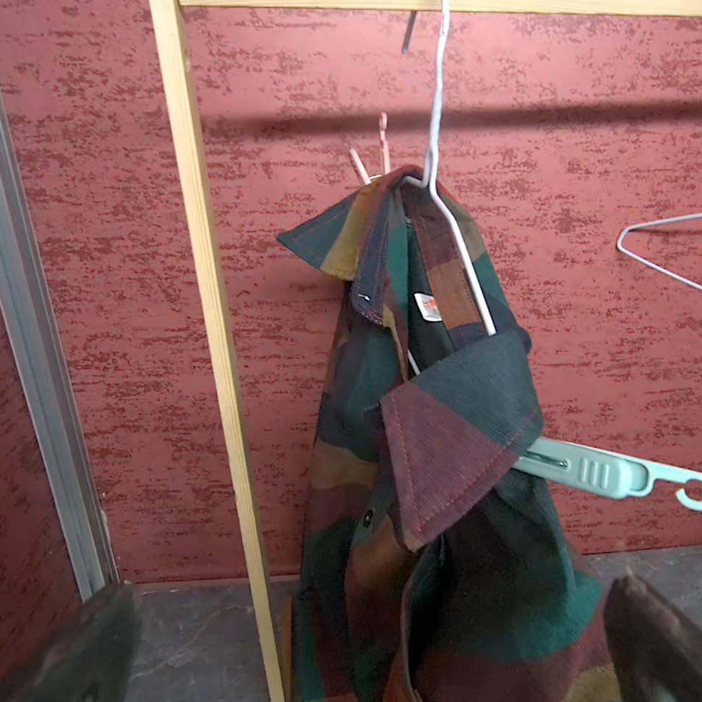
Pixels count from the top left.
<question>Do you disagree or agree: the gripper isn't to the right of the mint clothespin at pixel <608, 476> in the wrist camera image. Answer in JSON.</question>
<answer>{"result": "agree"}</answer>
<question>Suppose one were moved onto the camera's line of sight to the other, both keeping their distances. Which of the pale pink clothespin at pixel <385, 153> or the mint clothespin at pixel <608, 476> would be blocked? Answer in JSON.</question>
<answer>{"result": "the pale pink clothespin"}</answer>
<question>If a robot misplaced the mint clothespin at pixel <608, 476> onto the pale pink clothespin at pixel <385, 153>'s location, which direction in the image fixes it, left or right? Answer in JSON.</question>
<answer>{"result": "right"}</answer>
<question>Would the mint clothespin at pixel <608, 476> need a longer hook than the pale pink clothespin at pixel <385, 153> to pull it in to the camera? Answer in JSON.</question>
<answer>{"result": "no"}</answer>
